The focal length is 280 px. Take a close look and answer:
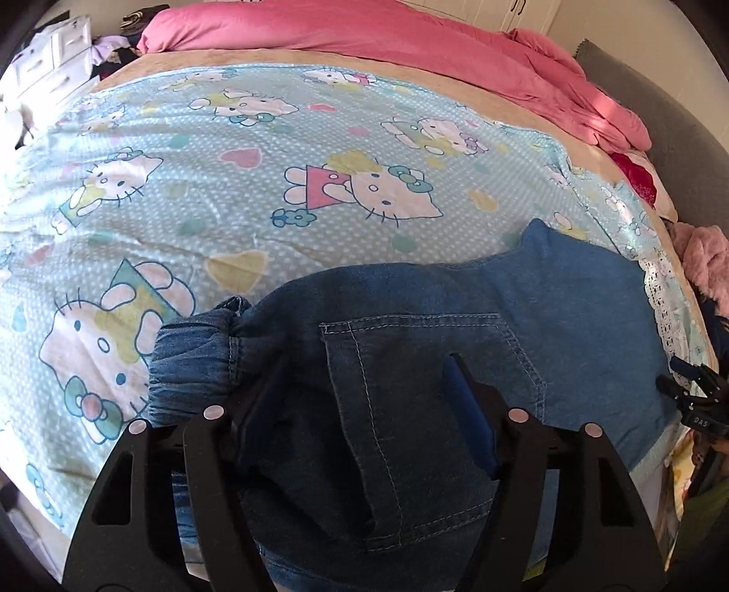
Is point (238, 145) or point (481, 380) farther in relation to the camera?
point (238, 145)

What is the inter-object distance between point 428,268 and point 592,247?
23.4cm

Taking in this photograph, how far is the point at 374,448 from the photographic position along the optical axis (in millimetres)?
101

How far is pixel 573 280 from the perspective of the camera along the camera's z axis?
19.4 cm

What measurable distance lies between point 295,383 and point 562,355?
6.62 inches

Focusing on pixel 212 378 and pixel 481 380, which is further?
pixel 481 380

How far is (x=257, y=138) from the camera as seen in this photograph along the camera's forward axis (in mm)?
215

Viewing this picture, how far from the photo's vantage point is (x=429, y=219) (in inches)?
8.16

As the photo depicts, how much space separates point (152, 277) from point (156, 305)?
2.0cm

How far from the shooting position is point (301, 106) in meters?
0.262

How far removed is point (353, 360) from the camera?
0.119m

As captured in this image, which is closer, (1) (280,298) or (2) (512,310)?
(1) (280,298)

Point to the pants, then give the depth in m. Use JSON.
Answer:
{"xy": [456, 318], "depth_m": 0.148}

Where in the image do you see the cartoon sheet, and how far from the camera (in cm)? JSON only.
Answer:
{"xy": [228, 191], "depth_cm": 17.9}

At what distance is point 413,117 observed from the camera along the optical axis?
0.982ft

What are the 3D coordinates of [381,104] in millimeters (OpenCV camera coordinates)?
(22, -241, 304)

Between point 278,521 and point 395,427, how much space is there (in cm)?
6.2

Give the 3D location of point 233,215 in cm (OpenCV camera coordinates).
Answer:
(-8.8, -5.1, 16.9)

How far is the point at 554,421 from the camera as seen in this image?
0.421 feet
